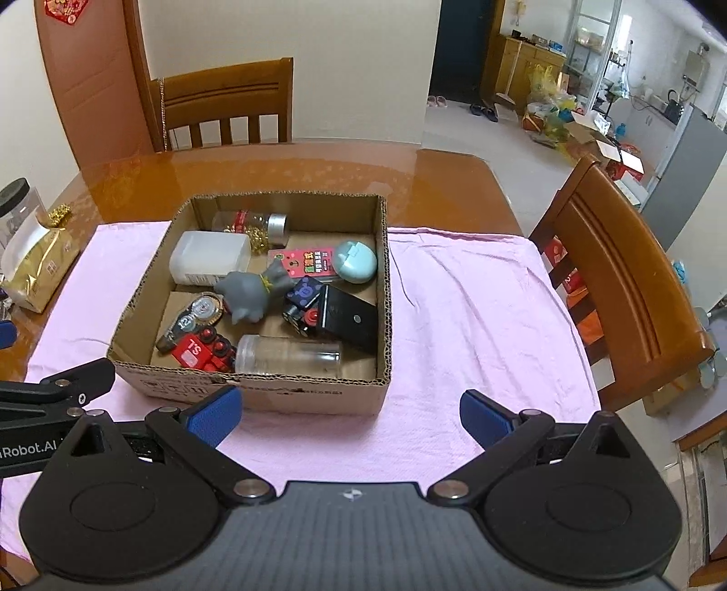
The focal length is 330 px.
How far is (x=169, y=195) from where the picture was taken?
50.4cm

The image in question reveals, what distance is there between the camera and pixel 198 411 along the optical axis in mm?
98

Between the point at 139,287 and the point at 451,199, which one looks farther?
the point at 451,199

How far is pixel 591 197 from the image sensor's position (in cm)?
43.4

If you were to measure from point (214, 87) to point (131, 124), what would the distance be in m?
1.447

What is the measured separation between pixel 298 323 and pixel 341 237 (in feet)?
0.530

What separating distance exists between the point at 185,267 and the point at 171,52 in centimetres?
210.4

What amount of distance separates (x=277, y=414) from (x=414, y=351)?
0.155 metres

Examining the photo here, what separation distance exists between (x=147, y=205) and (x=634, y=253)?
2.559 feet

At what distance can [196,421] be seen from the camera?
0.095 meters

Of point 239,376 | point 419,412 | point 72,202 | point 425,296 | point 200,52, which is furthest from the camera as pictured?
point 200,52

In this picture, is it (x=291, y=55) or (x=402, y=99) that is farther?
(x=402, y=99)

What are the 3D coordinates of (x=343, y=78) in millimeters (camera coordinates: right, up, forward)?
(-53, 1402, 1682)

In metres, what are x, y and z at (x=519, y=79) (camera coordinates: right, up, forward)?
(1.765, 2.453, 2.623)

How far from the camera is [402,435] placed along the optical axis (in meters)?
0.300

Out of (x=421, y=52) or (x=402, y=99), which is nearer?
(x=421, y=52)

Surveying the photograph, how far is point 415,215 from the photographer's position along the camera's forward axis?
0.487 meters

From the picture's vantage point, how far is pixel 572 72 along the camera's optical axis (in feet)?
8.177

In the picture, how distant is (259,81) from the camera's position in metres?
0.690

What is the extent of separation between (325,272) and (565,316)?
31.2 cm

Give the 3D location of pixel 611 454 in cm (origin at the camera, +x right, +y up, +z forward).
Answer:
(6.9, -3.8, 6.4)

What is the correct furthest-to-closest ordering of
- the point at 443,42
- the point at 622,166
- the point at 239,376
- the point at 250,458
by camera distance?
the point at 443,42
the point at 622,166
the point at 250,458
the point at 239,376

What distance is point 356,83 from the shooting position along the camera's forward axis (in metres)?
1.710
